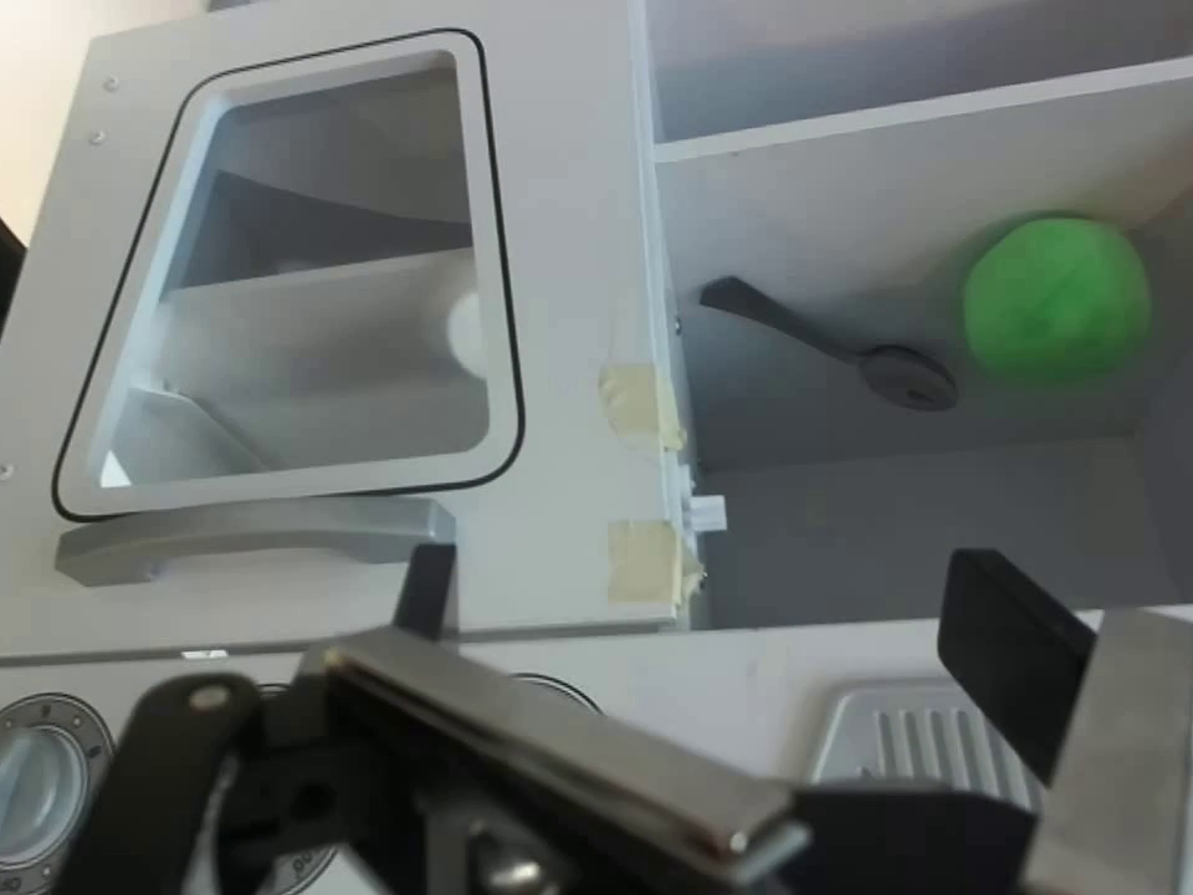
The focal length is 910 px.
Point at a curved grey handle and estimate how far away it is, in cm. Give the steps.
Pixel: (116, 551)
Edges: (56, 553), (454, 521)
Size in pixels = sqrt((454 - 56)^2 + (553 - 521)^2) = 399 px
Actual size: about 12.4 cm
Distance from the camera = focal length * actual size / size in pixels = 910 * 12.4 / 399 = 28.3 cm
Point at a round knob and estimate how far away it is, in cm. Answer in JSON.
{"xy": [22, 781], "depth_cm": 26.5}
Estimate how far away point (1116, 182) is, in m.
0.331
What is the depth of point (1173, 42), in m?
0.413
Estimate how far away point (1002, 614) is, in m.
0.141
